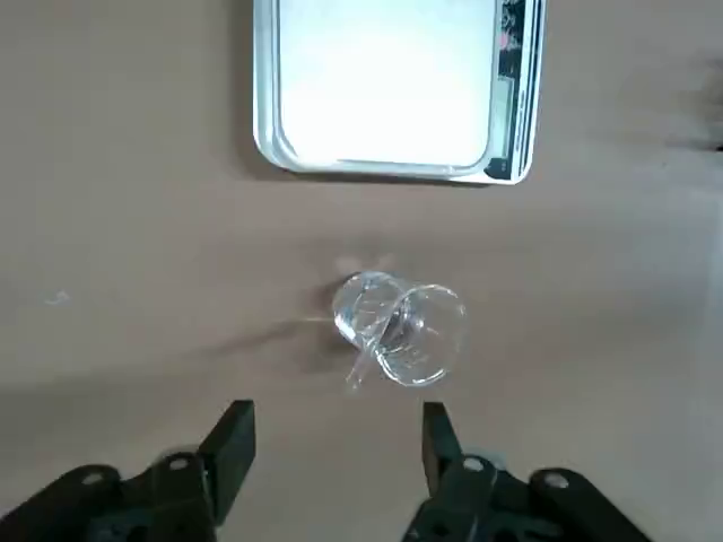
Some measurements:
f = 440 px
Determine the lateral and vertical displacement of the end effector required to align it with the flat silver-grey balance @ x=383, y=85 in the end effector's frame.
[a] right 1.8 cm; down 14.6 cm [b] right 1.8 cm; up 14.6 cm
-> b
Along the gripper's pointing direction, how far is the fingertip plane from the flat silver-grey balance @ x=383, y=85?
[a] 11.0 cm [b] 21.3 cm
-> a
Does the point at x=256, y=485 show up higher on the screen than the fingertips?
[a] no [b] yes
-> a
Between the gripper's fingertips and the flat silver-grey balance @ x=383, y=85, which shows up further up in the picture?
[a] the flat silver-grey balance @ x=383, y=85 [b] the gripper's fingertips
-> a
